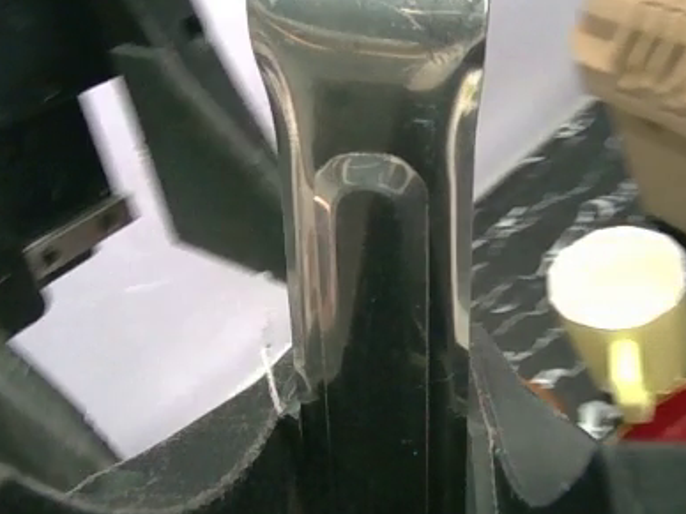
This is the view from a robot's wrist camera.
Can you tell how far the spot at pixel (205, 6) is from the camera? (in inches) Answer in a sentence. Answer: The depth of the spot at pixel (205, 6) is 23.2 inches.
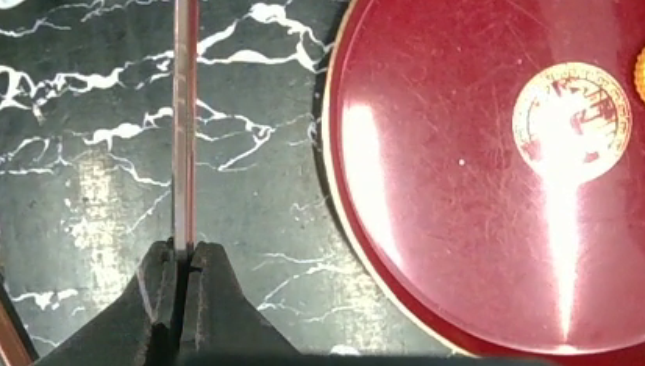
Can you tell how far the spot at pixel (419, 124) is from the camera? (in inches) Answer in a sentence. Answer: The depth of the spot at pixel (419, 124) is 16.5 inches.
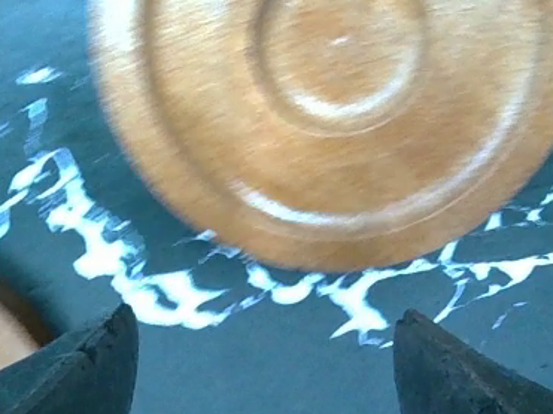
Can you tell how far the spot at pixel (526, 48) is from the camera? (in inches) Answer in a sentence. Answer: The depth of the spot at pixel (526, 48) is 5.7 inches.
